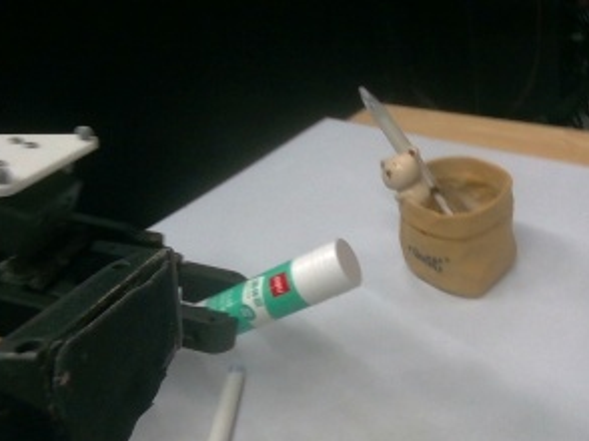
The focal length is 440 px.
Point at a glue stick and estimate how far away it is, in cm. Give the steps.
Position in the image: (321, 275)
Edges: (273, 269), (292, 311)
Size in pixels = sqrt((292 - 273)^2 + (311 - 269)^2) = 46 px
Real size ≈ 2.2 cm
Distance from the camera = focal length * real size / size in pixels = 440 * 2.2 / 46 = 21.0 cm
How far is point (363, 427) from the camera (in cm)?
25.9
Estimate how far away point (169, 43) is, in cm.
84.2
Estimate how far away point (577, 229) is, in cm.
33.9
